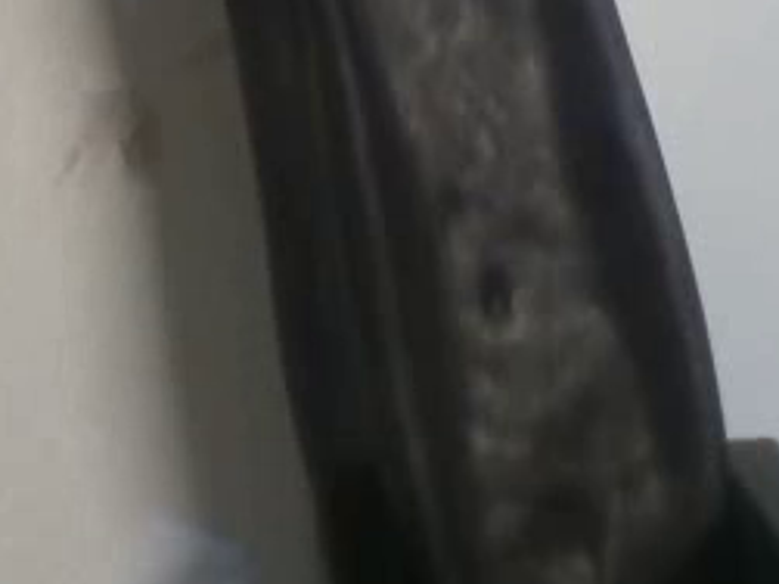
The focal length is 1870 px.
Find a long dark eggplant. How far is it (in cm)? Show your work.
Position in the image: (482, 284)
Edge pixels: (248, 115), (620, 32)
Size in pixels = √((620 - 248)² + (115 - 32)²) = 381 px
True size ≈ 3.6 cm
Depth = focal length · true size / size in pixels = 1870 · 3.6 / 381 = 17.7 cm
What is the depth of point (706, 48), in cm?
24.2
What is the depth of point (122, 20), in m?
0.223
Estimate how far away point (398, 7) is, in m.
0.169
